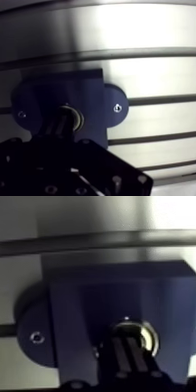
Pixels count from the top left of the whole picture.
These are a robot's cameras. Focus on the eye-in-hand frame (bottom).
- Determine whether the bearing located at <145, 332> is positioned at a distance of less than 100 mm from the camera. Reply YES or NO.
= NO
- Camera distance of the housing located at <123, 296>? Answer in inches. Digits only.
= 6.6
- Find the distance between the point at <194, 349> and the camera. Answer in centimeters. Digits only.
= 20.2
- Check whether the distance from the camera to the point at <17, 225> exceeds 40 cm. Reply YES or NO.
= NO
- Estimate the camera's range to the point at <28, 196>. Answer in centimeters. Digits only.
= 16.8
